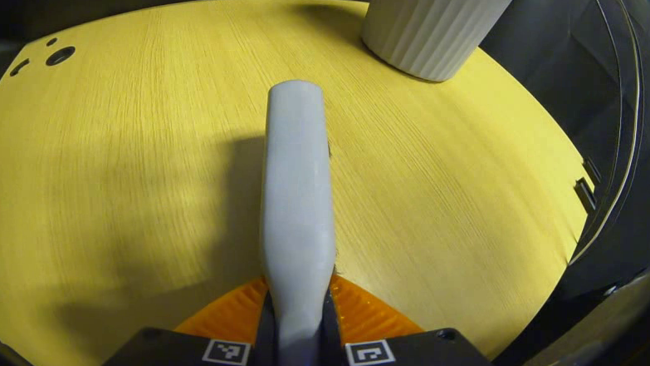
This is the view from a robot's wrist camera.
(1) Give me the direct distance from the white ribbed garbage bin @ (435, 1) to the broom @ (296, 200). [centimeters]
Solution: approx. 30.4 centimeters
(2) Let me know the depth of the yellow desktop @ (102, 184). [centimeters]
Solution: approx. 16.4 centimeters
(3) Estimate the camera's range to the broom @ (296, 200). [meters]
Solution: approx. 0.116 meters
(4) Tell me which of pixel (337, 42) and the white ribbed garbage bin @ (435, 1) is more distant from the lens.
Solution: pixel (337, 42)
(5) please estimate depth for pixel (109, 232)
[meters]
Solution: approx. 0.152 meters
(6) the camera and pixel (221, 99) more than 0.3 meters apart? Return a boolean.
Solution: false
